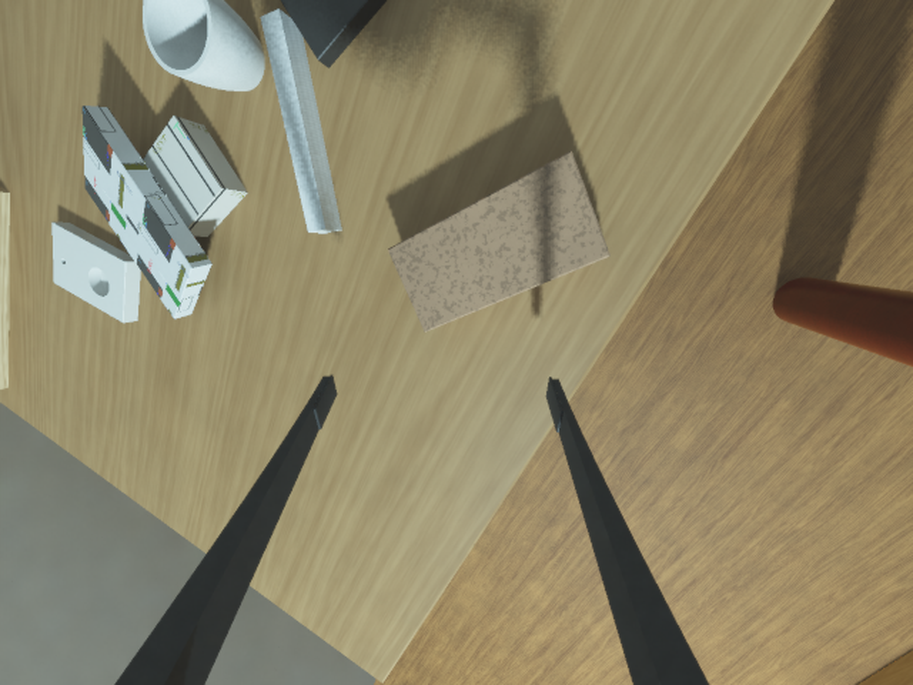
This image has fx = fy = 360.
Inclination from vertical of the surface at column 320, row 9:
90 degrees
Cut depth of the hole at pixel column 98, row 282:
0.3 in
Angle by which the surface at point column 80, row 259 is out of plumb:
90 degrees
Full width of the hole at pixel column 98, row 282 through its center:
0.9 in
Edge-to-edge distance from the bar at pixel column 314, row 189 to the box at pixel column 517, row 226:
1.7 in
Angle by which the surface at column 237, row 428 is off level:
0 degrees
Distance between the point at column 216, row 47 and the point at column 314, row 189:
3.0 in
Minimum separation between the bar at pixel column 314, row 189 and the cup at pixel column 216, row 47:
0.4 in
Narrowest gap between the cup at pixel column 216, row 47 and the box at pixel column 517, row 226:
5.0 in
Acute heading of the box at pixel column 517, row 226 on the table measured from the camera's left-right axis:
25 degrees
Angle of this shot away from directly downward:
23 degrees
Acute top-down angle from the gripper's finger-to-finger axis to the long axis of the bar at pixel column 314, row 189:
81 degrees
